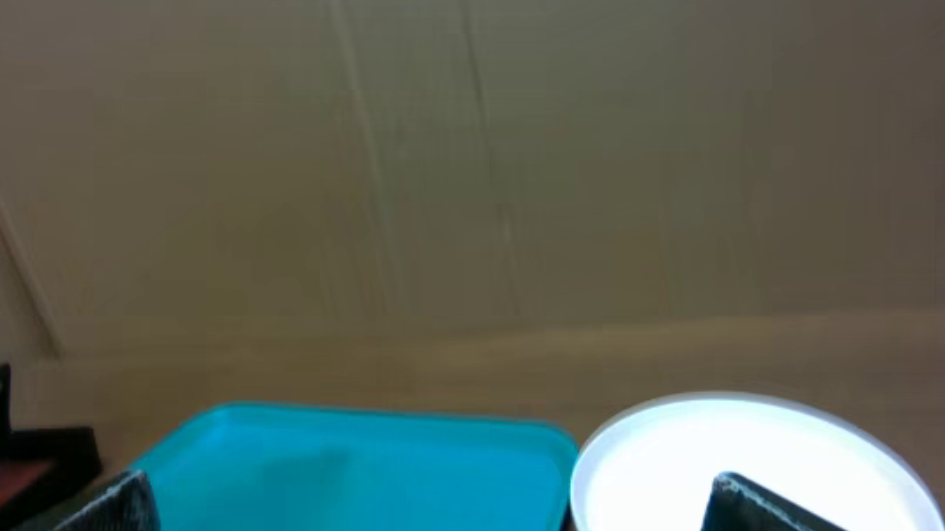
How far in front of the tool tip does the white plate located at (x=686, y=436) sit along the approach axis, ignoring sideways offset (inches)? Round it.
10 inches
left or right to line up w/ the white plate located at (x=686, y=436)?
right
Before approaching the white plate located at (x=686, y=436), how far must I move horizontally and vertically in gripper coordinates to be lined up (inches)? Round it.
right 7 inches and down 7 inches
